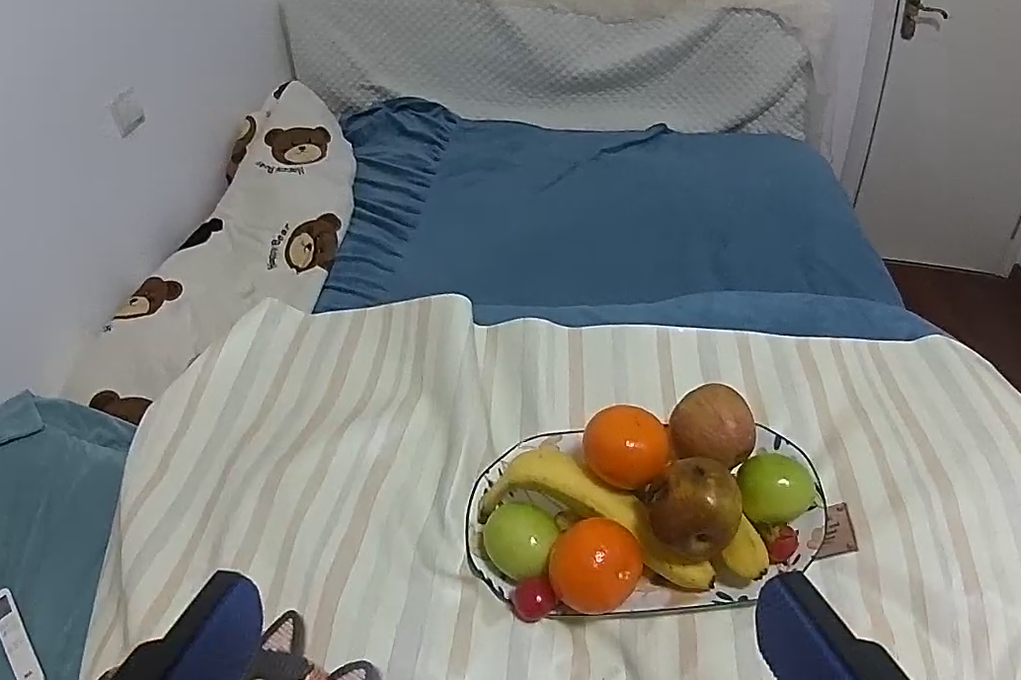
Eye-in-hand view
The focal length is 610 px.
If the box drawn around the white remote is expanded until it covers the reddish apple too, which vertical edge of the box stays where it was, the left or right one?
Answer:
left
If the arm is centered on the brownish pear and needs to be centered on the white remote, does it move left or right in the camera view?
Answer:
left
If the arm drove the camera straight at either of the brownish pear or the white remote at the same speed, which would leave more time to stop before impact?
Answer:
the white remote
